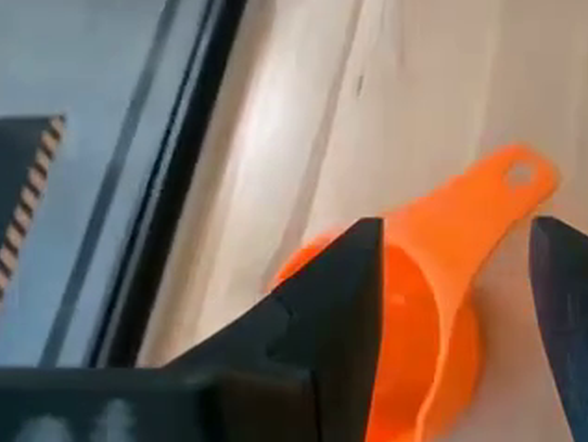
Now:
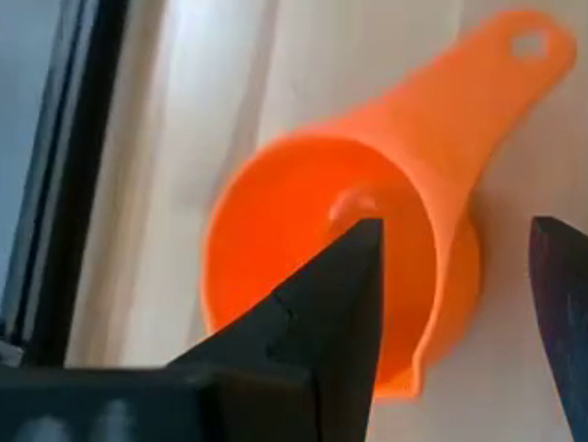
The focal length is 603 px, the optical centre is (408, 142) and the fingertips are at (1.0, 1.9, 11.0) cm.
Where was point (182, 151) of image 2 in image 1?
[239, 249]
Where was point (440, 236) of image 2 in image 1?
[444, 314]
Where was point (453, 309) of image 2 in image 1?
[455, 383]
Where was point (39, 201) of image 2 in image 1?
[114, 290]
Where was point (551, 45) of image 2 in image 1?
[540, 173]
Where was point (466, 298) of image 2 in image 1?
[467, 381]
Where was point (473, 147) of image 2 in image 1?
[475, 246]
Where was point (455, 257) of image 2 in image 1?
[456, 332]
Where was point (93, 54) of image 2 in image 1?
[177, 162]
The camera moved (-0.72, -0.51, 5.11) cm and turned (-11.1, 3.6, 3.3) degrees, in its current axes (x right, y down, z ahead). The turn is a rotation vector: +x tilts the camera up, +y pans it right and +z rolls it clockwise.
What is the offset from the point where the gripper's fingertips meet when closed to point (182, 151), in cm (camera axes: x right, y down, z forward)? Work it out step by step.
In image 1: (239, 249)
Lens distortion: small
Corrected for the turn = (239, 249) rotated by (11.1, -3.6, -3.3) degrees = (204, 143)
Disparity in x = 204 − 182 = 22 px
Pixels from centre = 204 − 408 = -204 px
Depth = (focal length × move right − pixels from centre × move ahead) ÷ disparity = (603 × (-0.72) − (-204) × 5.11) ÷ 22 = (-434.16 − (-1042.44)) ÷ 22 = 608.28 ÷ 22 = 27.6 cm
Right of the camera = (x − centre x) × depth ÷ focal length = (182 − 408) × 27.6 ÷ 603 = -10.3 cm
Down from the camera = (y − centre y) × depth ÷ focal length = (151 − 142) × 27.6 ÷ 603 = 0.4 cm
Offset = (right, down, depth) − fingertips = (-10.3, 0.4, 27.6) − (1.0, 1.9, 11.0) = (-11.3, -1.5, 16.6) cm
Would the fingertips close on that exact spot? no
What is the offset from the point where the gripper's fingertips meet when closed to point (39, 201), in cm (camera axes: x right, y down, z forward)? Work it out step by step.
In image 1: (114, 290)
Lens distortion: small
Corrected for the turn = (114, 290) rotated by (11.1, -3.6, -3.3) degrees = (81, 191)
Disparity in x = 81 − 39 = 42 px
Pixels from centre = 81 − 408 = -327 px
Depth = (focal length × move right − pixels from centre × move ahead) ÷ disparity = (603 × (-0.72) − (-327) × 5.11) ÷ 42 = (-434.16 − (-1670.97)) ÷ 42 = 1236.81 ÷ 42 = 29.4 cm
Right of the camera = (x − centre x) × depth ÷ focal length = (39 − 408) × 29.4 ÷ 603 = -18.0 cm
Down from the camera = (y − centre y) × depth ÷ focal length = (201 − 142) × 29.4 ÷ 603 = 2.9 cm
Offset = (right, down, depth) − fingertips = (-18.0, 2.9, 29.4) − (1.0, 1.9, 11.0) = (-19.0, 1.0, 18.4) cm
Would the fingertips close on that exact spot? no
